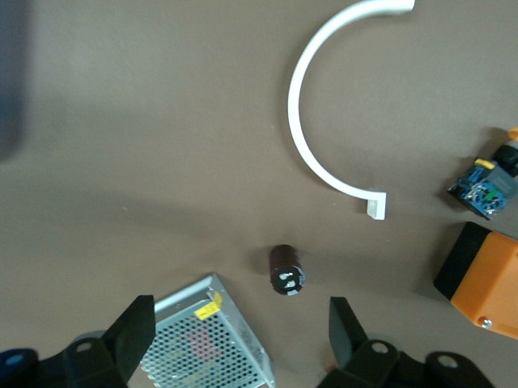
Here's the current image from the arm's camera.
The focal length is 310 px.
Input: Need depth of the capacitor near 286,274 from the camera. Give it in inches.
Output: 10.5 in.
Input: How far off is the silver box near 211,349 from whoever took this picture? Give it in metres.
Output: 0.293 m.
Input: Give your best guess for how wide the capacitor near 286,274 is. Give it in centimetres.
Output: 2.6 cm.
